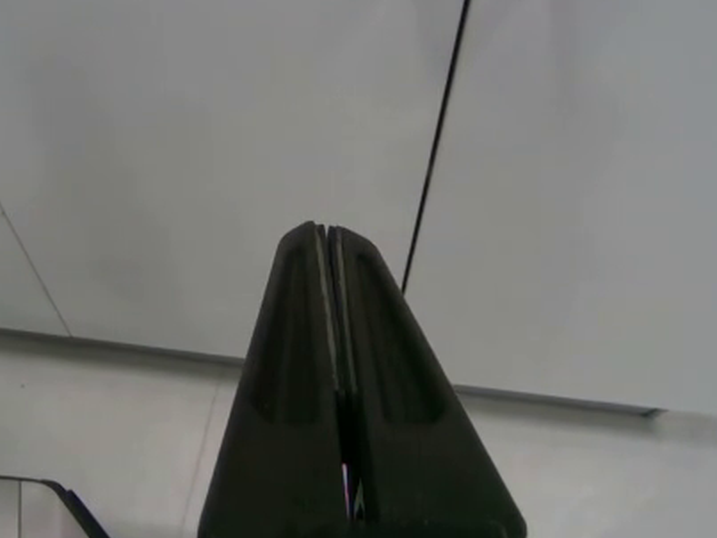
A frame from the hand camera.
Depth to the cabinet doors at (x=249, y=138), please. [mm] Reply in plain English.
It's 435 millimeters away.
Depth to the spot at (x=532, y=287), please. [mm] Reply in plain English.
It's 566 millimeters away.
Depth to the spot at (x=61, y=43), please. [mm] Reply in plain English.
It's 374 millimeters away.
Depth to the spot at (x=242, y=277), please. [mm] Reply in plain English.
It's 575 millimeters away.
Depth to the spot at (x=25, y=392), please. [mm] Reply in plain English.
It's 743 millimeters away.
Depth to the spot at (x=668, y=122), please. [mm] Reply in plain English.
It's 417 millimeters away.
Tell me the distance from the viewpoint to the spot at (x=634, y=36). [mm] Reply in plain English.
It's 369 millimeters away.
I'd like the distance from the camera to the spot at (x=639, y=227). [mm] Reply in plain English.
Its depth is about 497 millimeters.
